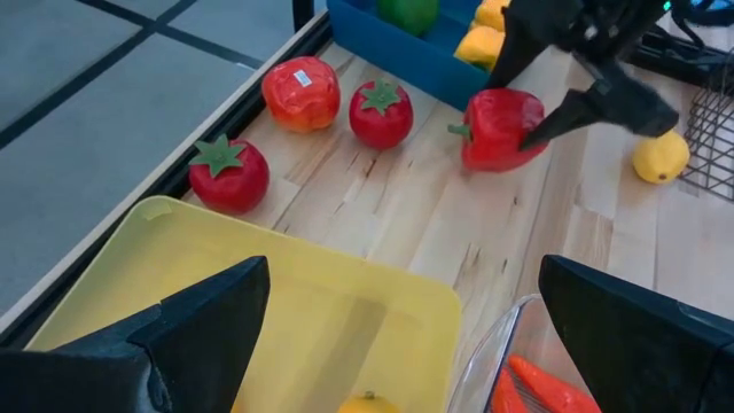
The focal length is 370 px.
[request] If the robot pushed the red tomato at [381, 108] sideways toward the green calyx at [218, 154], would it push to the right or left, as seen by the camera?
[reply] Left.
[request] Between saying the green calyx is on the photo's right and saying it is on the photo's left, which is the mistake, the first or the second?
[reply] The first.
